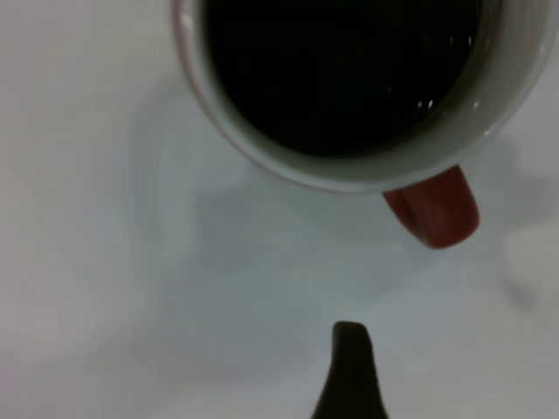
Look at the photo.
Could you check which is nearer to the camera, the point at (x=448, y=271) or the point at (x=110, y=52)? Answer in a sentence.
It looks like the point at (x=110, y=52) is nearer.
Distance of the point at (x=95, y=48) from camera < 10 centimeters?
no
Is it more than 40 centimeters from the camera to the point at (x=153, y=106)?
no
